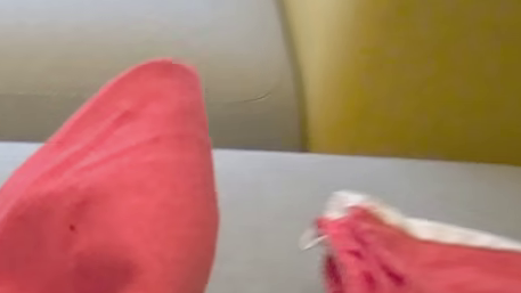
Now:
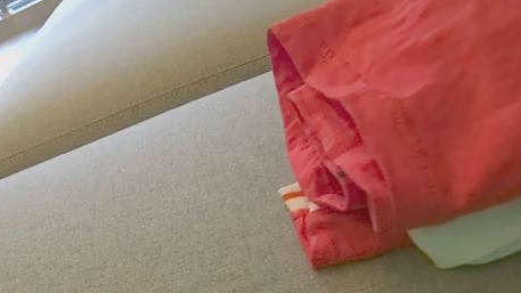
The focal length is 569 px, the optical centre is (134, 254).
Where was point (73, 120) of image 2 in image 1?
out of view
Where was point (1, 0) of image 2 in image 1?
out of view
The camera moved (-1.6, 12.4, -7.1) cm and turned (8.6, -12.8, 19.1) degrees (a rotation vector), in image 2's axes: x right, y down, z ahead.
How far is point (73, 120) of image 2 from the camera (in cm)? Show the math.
Match in image 1: out of view, so can't triangulate
Depth ≈ 68.2 cm
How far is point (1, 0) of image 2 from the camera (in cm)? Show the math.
Match in image 1: out of view, so can't triangulate
Depth ≈ 382.9 cm
